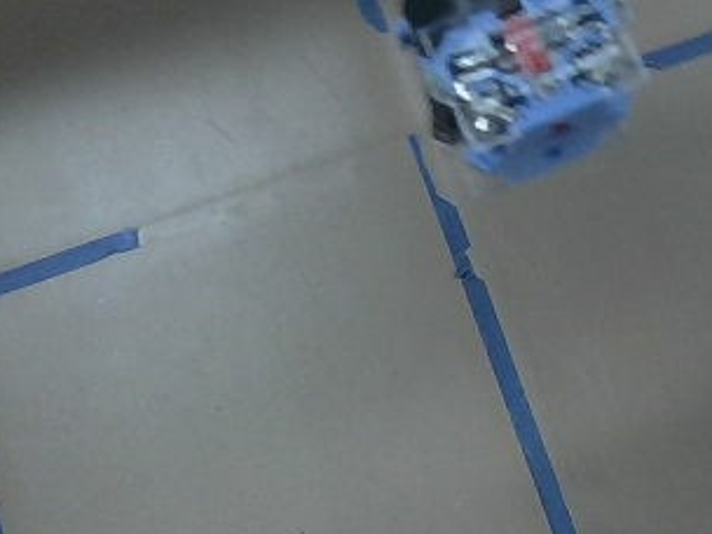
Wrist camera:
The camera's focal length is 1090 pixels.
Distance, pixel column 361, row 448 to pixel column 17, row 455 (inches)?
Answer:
About 6.1 in.
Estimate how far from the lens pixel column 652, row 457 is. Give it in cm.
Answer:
About 47.4 cm.
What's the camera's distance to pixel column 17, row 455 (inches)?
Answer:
About 20.0 in.
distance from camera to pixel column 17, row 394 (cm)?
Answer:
About 51.3 cm.
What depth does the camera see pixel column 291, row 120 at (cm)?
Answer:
About 52.3 cm.
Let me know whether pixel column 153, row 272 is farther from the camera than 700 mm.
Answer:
No.
